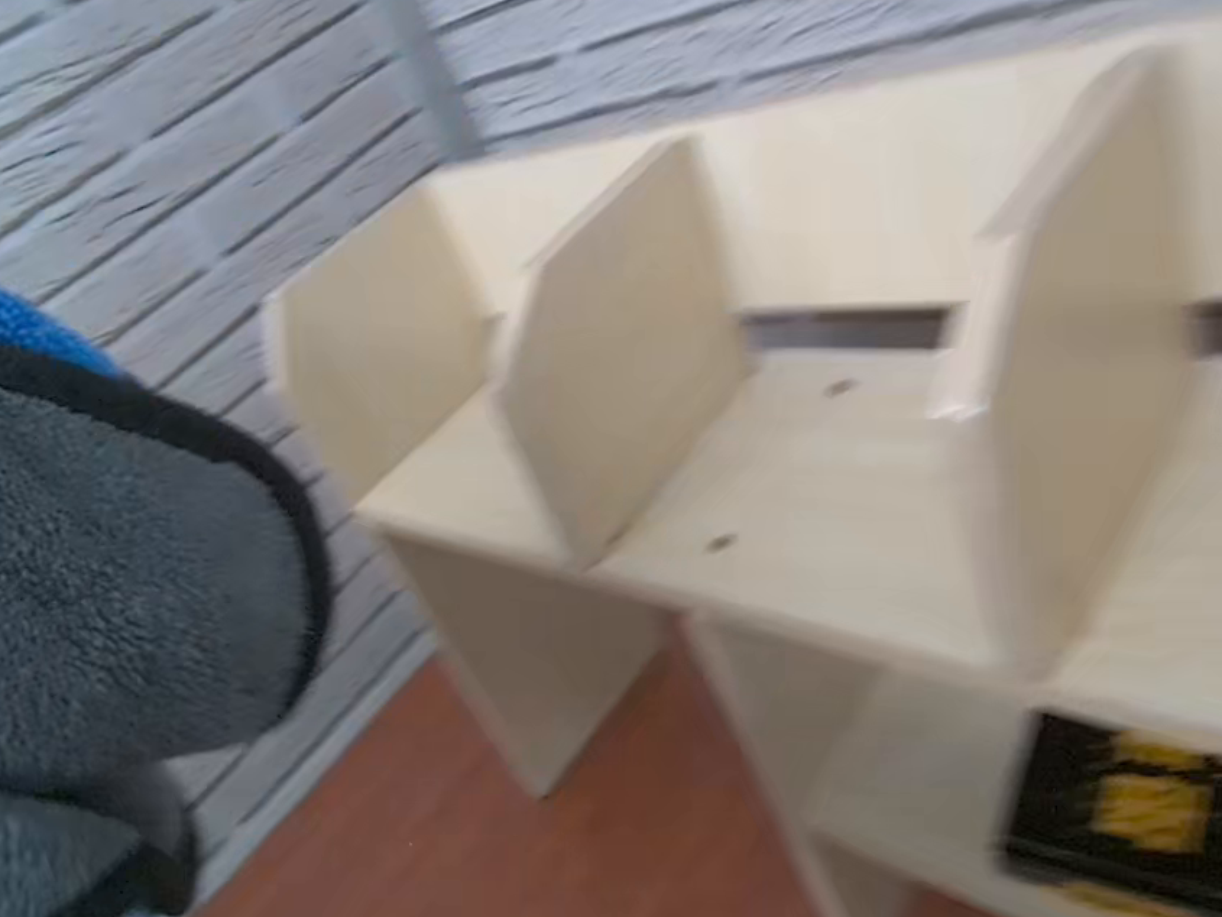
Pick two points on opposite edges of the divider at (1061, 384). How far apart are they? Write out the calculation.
Real size ~ 16.5 cm
Endpoints: (987, 617), (1166, 62)
Apparent size = sqrt((1166 - 987)**2 + (617 - 62)**2) = 583 px
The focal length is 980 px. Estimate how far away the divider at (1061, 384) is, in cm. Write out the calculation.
Distance from the camera = focal length * real size / apparent size = 980 * 16.5 / 583 = 27.7 cm
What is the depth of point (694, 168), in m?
0.418
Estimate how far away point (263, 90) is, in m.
0.789
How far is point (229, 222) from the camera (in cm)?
78.4
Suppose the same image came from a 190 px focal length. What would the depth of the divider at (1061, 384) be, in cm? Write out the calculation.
Distance from the camera = focal length * real size / apparent size = 190 * 16.5 / 583 = 5.4 cm
